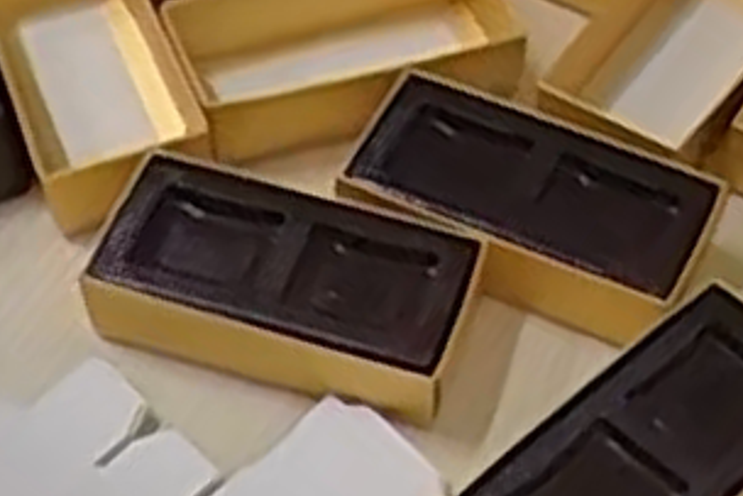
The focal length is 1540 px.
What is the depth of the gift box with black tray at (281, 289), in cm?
48.1
